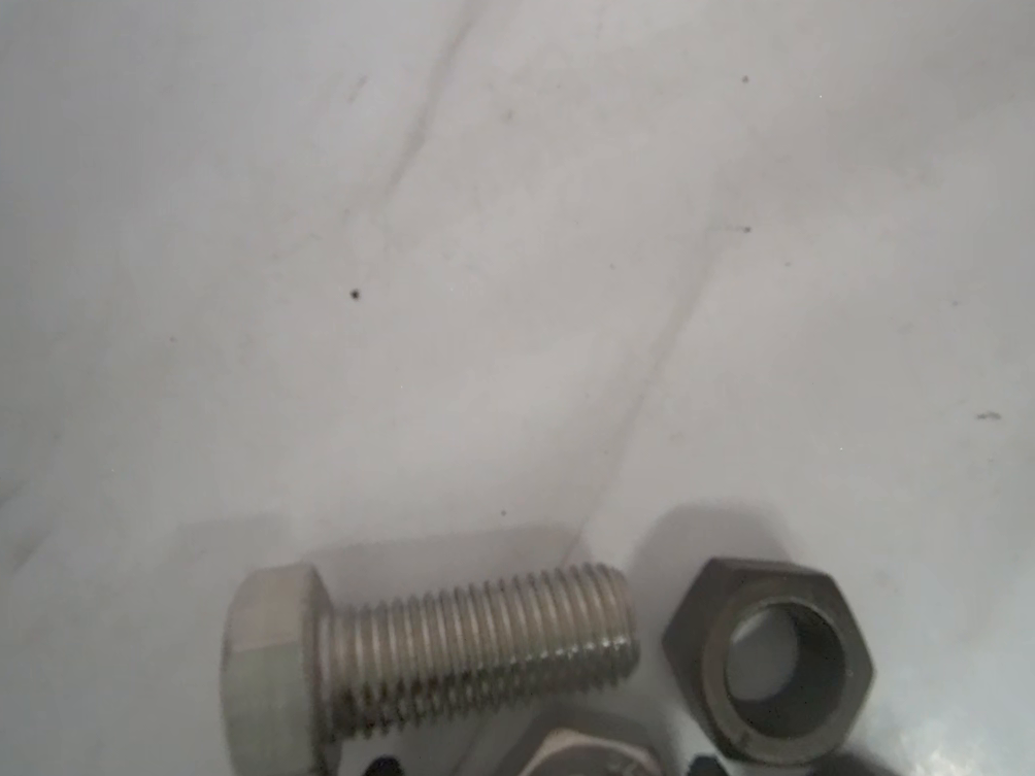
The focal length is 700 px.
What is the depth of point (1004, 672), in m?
0.106
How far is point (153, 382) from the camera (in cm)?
10.2
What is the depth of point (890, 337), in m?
0.109
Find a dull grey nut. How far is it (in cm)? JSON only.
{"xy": [780, 729], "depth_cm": 9.3}
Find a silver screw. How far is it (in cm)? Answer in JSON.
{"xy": [327, 673], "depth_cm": 8.1}
